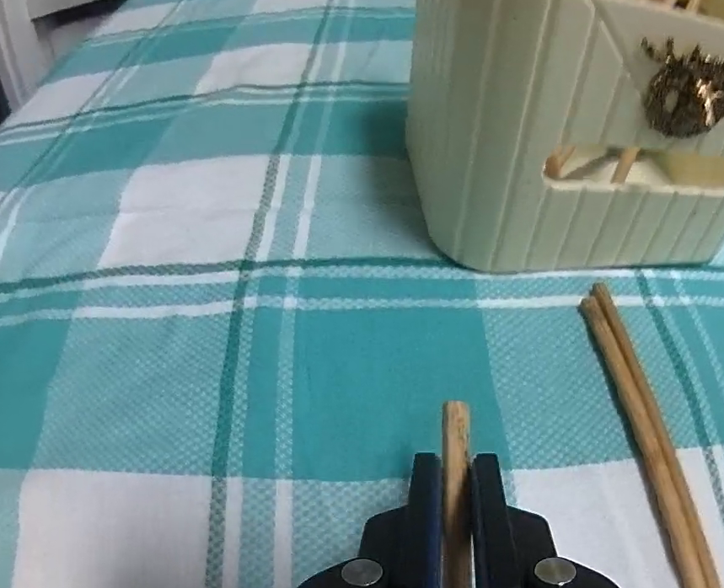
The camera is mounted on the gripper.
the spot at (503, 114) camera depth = 15.9 centimeters.
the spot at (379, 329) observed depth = 19.6 centimeters.
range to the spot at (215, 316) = 20.2 centimeters.
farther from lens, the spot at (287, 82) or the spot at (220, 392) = The spot at (287, 82).
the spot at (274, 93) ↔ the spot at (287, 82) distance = 1.6 centimeters.
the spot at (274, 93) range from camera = 32.5 centimeters.
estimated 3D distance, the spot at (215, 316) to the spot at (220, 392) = 3.6 centimeters.
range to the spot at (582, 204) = 18.5 centimeters.
